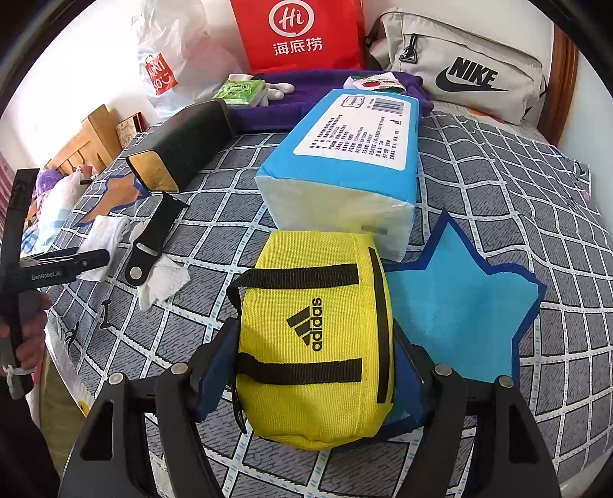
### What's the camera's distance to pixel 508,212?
14.3 centimetres

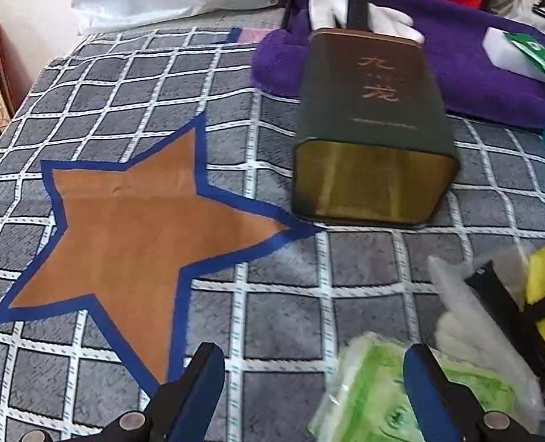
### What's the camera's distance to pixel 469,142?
24.1 centimetres

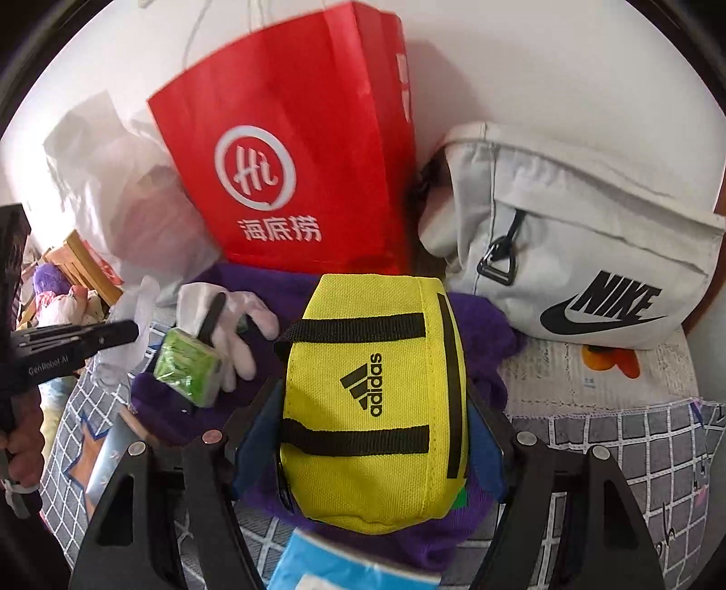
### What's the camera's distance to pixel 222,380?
22.8 centimetres

